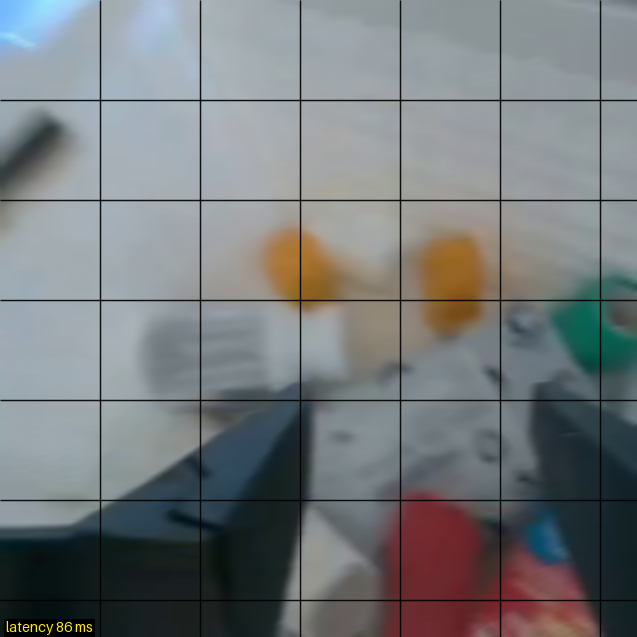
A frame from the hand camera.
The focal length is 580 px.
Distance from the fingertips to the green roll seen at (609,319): 23.6 centimeters.
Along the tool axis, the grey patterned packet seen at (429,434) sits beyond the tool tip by 17.2 centimeters.
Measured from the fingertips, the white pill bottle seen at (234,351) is 22.5 centimeters away.
